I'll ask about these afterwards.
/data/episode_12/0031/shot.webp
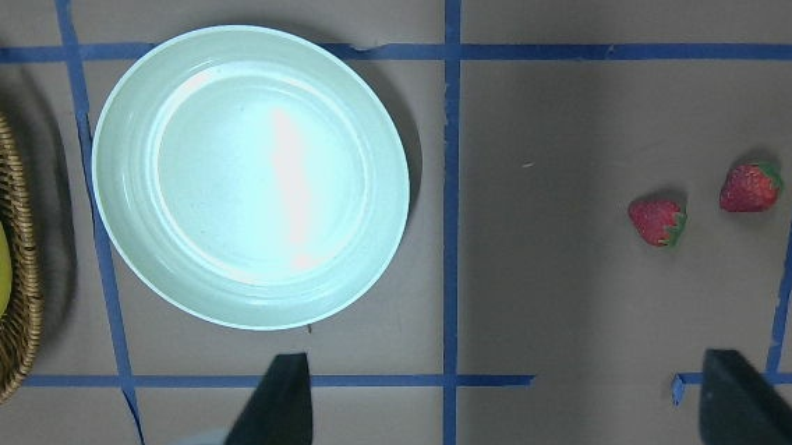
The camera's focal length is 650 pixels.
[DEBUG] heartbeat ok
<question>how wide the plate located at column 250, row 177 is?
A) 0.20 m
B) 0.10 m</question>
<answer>A) 0.20 m</answer>
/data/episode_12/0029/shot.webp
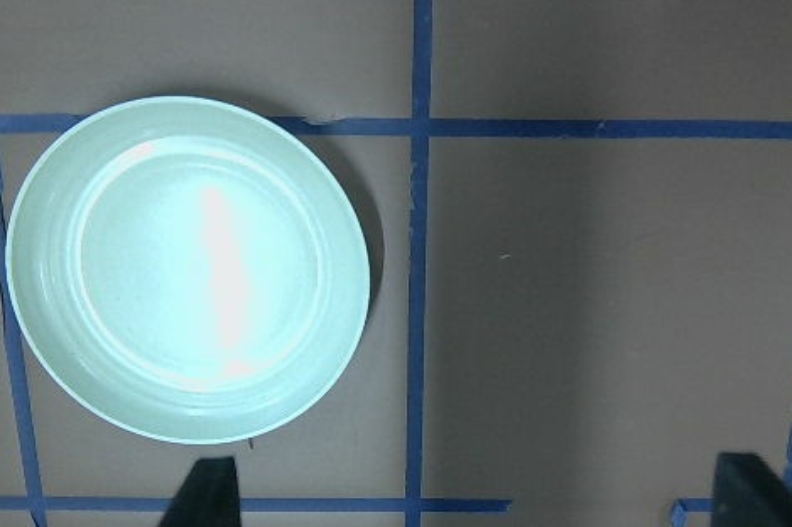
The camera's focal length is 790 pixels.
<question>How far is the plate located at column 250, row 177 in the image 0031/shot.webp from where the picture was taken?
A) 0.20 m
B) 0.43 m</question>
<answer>B) 0.43 m</answer>
